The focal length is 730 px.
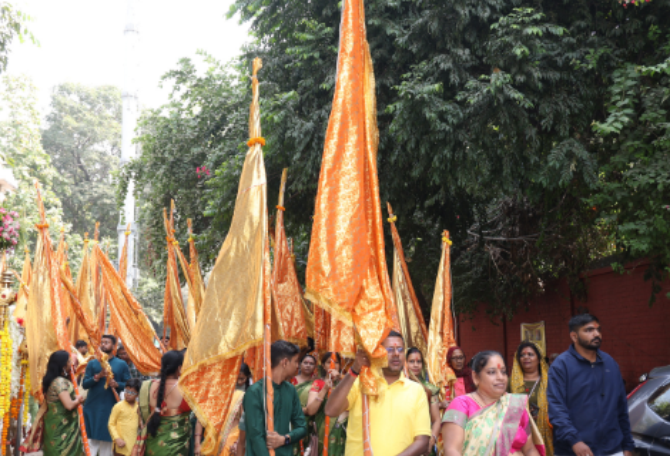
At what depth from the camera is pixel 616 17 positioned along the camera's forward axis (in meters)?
8.47

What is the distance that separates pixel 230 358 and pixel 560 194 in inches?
264

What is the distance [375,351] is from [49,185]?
78.8 feet

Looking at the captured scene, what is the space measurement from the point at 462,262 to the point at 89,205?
2558cm

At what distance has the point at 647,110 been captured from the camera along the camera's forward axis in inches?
280

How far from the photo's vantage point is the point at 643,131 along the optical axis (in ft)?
23.4

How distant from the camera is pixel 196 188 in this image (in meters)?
15.7

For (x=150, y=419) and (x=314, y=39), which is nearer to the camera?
(x=150, y=419)

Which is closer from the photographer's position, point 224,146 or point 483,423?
point 483,423

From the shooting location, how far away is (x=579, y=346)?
15.6 ft

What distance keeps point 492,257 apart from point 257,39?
5153mm

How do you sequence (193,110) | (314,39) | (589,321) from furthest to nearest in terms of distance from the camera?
(193,110), (314,39), (589,321)

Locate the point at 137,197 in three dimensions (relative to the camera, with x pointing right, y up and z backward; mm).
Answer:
(-4923, 745, -18243)

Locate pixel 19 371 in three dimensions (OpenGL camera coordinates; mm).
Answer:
(-4256, -1935, -9706)

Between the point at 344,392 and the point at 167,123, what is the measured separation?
13.4 meters

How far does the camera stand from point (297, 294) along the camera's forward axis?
906 centimetres

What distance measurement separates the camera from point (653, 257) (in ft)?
24.5

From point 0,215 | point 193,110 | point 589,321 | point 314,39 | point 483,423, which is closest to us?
point 483,423

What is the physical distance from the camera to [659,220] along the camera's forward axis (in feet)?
21.8

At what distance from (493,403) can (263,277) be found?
1727 mm

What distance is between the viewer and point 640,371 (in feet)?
31.4

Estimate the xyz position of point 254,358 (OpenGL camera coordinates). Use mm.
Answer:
(-622, -1008, -5568)

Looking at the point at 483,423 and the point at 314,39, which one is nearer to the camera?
the point at 483,423
